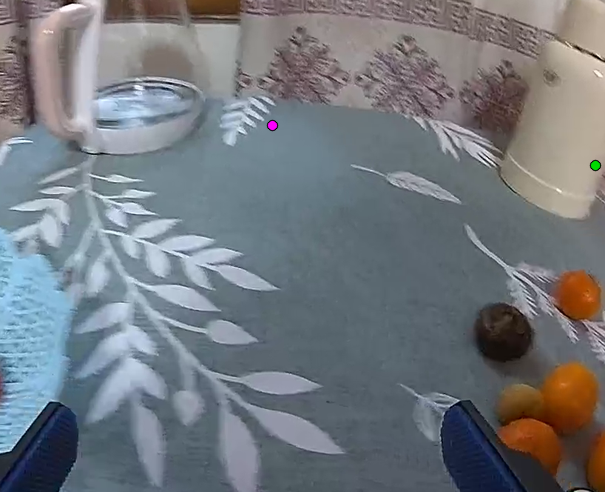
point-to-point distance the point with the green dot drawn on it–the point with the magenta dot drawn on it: 377 millimetres
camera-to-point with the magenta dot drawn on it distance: 518 millimetres
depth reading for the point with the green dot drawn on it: 431 millimetres
